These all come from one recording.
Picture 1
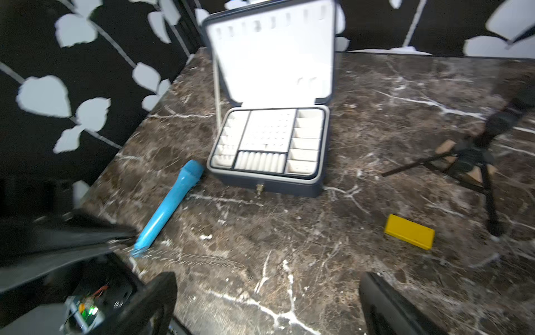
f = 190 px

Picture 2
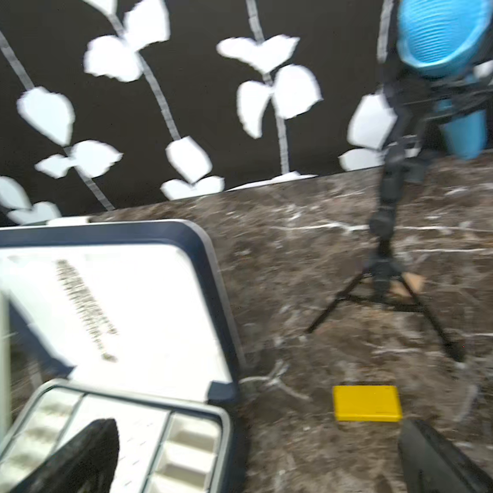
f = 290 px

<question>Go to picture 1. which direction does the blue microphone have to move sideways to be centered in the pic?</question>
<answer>Right.</answer>
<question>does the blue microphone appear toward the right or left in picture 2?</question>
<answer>Right.</answer>
